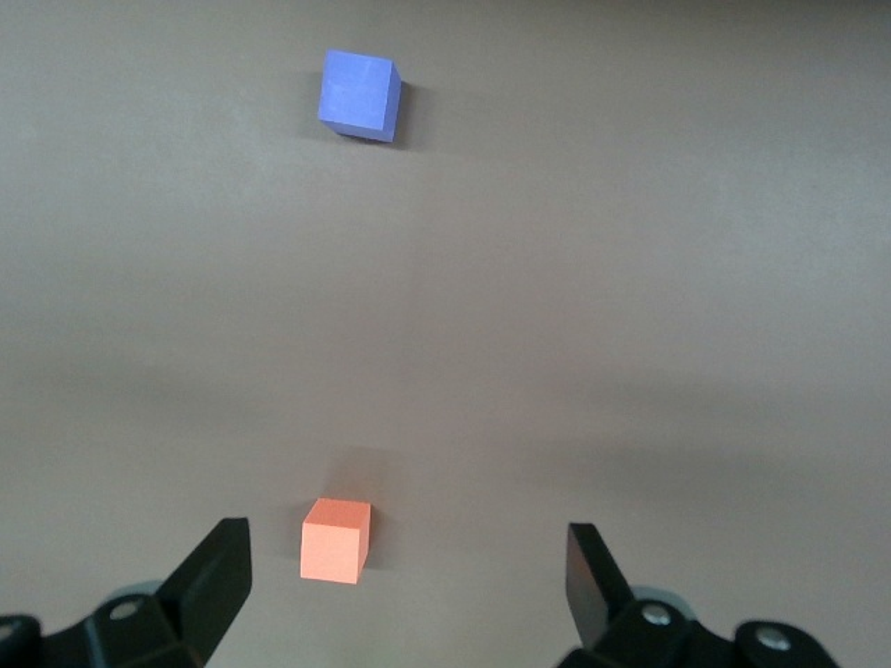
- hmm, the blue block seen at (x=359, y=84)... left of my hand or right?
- Left.
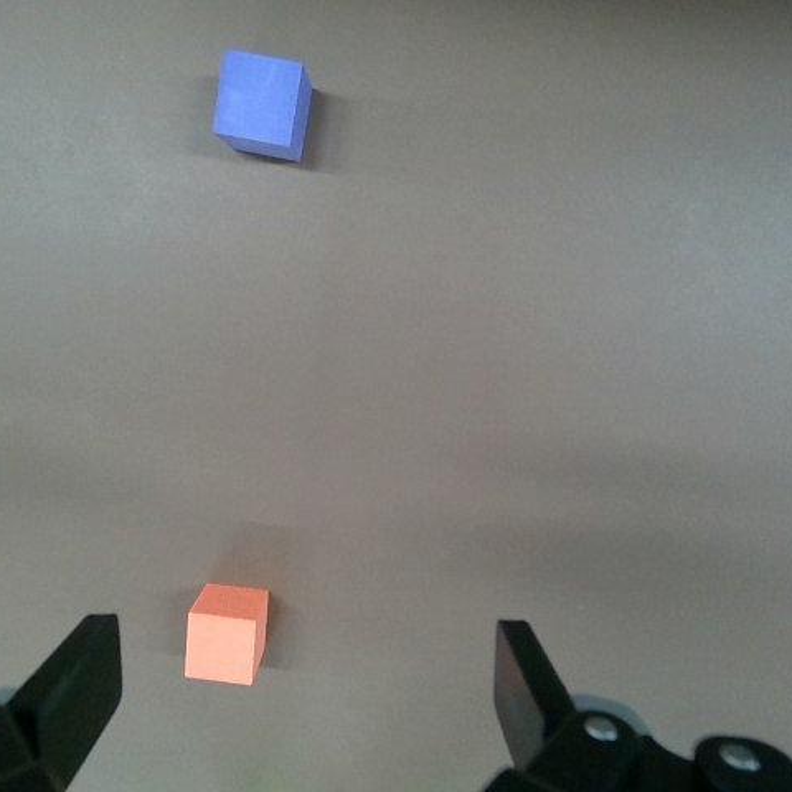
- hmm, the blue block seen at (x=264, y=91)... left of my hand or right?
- Left.
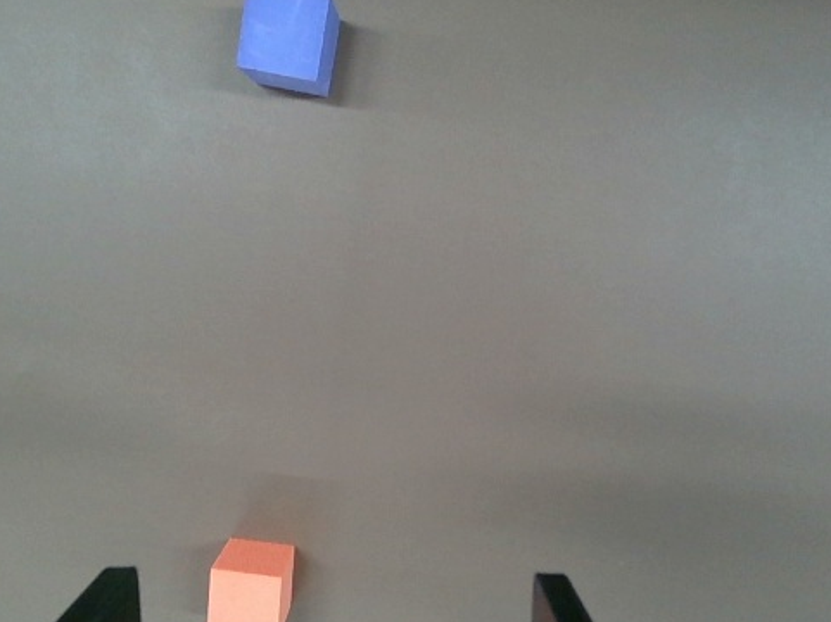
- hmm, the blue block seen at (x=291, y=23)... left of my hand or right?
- Left.
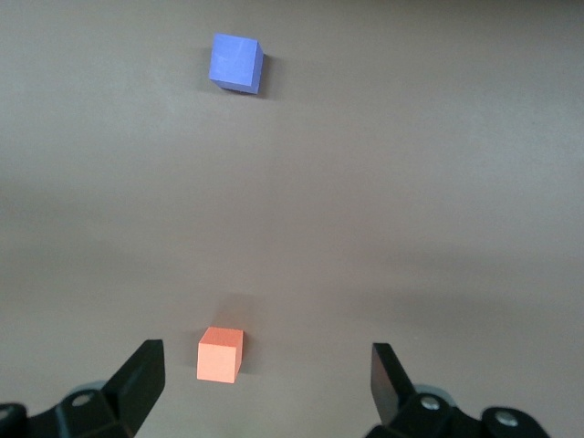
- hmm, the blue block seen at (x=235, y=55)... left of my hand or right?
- Left.
